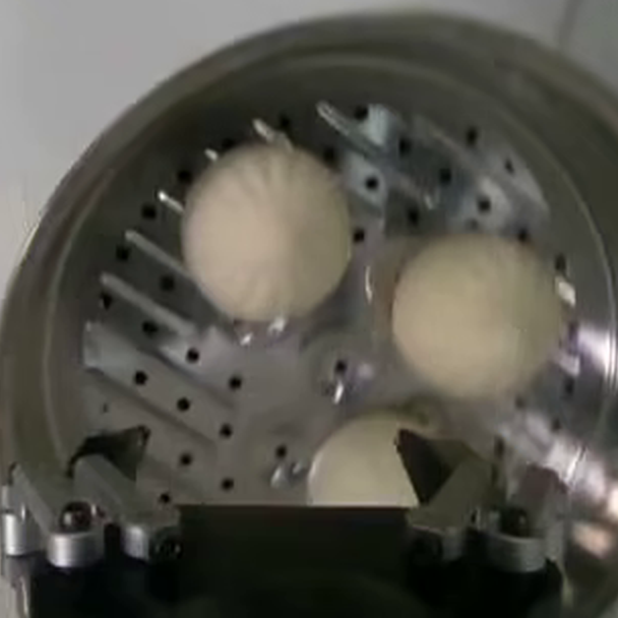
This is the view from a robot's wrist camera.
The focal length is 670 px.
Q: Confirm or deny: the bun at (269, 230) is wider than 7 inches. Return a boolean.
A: False
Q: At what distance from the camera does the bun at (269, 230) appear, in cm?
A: 27.0 centimetres
